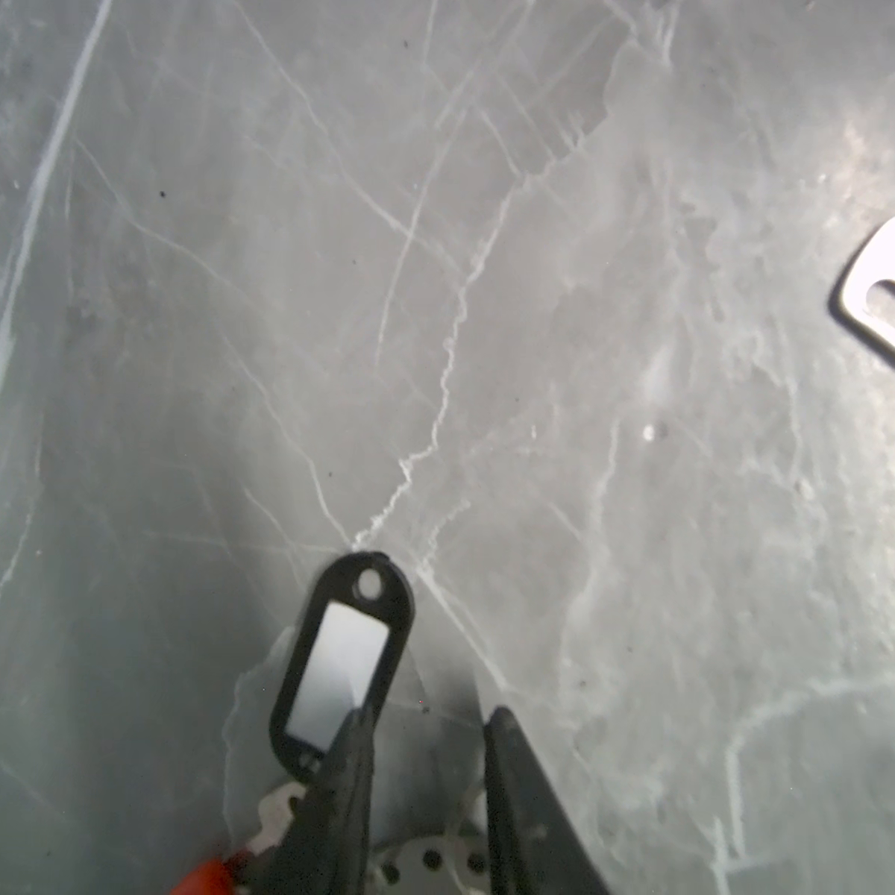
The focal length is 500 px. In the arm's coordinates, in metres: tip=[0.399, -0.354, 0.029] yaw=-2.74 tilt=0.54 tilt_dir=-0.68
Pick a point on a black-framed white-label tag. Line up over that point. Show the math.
Black-framed white-label tag: at (338, 670)
Where the gripper would land: (426, 742)
Offset right in the image ≈ -0.023 m
Offset up in the image ≈ 0.008 m
Image right, in the arm's axes = (cos(yaw), sin(yaw)) = (cos(-2.74), sin(-2.74)) = (-0.920, -0.391)
Image up, in the arm's axes = (-sin(yaw), cos(yaw)) = (0.391, -0.920)
Move = offset right × image right + offset up × image up = -0.023 × (-0.920, -0.391) + 0.008 × (0.391, -0.920) = (0.024, 0.002) m
Target = tip + move = (0.399, -0.354) + (0.024, 0.002) = (0.423, -0.352) m
Distance to move = √(0.024² + 0.002²) = 0.024 m
Lined up before the move (within 0.02 m)? 0.024 ≥ 0.02, so no
